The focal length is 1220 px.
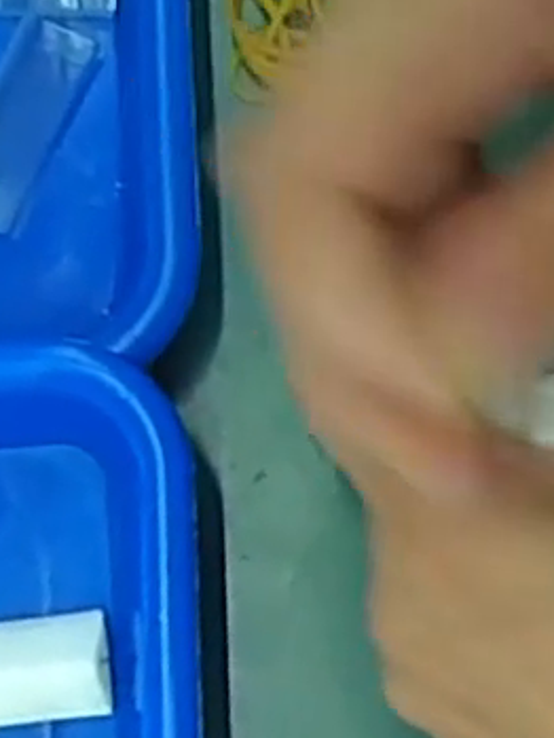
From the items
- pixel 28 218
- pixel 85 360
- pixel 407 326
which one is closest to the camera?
pixel 407 326

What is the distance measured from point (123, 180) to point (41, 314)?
0.04 meters

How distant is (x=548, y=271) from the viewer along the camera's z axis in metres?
0.16

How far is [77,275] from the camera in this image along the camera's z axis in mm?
288

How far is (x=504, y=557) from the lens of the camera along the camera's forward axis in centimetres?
18.4

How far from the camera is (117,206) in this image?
0.957 ft

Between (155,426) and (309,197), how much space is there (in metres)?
0.11

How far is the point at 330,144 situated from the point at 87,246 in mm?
150

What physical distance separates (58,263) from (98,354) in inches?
1.66

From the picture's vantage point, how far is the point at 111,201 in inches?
11.50

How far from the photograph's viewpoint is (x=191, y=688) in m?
0.24

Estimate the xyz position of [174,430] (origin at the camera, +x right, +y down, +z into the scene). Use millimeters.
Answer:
(-21, 13, 252)

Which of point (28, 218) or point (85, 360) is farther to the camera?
point (28, 218)

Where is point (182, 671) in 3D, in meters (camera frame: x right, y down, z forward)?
(-0.018, 0.060, 0.242)

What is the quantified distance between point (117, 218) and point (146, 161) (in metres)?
0.01

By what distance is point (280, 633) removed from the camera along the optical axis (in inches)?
10.77

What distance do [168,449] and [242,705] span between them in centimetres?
6.4

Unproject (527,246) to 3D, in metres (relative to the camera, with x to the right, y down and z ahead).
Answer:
(0.032, -0.016, 0.156)

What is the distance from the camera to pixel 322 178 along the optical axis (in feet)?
0.49

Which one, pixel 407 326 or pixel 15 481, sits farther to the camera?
pixel 15 481

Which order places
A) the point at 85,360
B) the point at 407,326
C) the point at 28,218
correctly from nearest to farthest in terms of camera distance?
the point at 407,326
the point at 85,360
the point at 28,218

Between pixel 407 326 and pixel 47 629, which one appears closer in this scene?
pixel 407 326

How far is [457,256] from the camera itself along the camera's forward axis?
15.4cm
